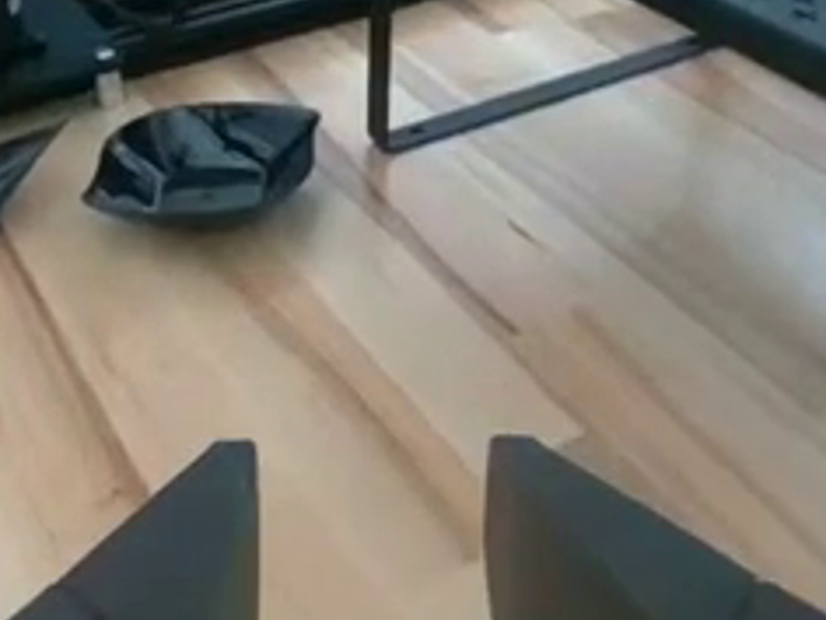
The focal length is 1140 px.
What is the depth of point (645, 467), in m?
0.358
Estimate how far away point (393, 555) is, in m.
0.336
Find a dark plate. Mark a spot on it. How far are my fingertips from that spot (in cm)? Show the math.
Where the fingertips would meet: pixel (383, 487), depth ~ 10.9 cm
Dark plate: pixel (201, 166), depth ~ 46.1 cm
Forward = object depth - fingertip depth = 46.1 - 10.9 = 35.2 cm
Right of the fingertips ~ -3.9 cm
Down from the fingertips ~ -7.0 cm
Total distance = sqrt(forward**2 + right**2 + down**2) = sqrt(35.2**2 + (-3.9)**2 + (-7.0)**2) = 36.1 cm
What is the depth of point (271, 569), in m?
0.334
